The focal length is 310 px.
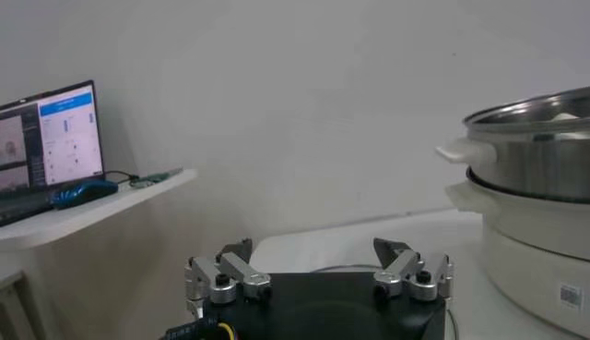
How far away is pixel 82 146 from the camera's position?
2.449 feet

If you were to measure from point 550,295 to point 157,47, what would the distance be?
865 millimetres

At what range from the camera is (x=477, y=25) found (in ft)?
1.952

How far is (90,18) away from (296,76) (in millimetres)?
562

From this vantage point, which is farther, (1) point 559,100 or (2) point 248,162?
(2) point 248,162

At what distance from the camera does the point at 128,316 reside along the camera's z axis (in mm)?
954

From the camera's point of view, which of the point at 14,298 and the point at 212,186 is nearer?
the point at 212,186

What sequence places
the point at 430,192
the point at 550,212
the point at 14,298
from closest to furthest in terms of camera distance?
the point at 550,212 → the point at 430,192 → the point at 14,298

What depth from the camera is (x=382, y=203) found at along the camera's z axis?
71.1 centimetres

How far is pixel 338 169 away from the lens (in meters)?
0.715

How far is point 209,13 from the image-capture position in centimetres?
70.6

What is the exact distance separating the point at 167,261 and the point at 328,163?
55.0 centimetres

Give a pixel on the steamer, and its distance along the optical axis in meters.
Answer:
(535, 157), 0.282 meters

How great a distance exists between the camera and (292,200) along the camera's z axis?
0.756m

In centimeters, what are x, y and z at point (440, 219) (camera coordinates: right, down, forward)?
(30.8, 9.4, 64.2)

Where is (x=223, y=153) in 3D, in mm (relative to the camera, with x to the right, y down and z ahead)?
(-181, -53, 769)

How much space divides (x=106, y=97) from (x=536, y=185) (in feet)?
3.043

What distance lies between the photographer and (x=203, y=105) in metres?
0.754
